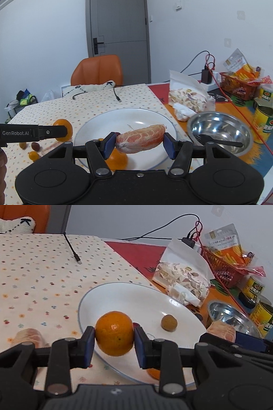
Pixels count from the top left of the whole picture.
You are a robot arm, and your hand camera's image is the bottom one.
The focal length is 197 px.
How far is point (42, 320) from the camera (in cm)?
26.3
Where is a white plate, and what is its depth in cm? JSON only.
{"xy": [123, 297], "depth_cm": 33.3}
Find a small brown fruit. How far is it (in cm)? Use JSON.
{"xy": [169, 322], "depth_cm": 31.0}
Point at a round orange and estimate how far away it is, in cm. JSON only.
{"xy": [114, 332], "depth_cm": 14.5}
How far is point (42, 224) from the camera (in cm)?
77.4
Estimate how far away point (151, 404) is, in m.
0.05
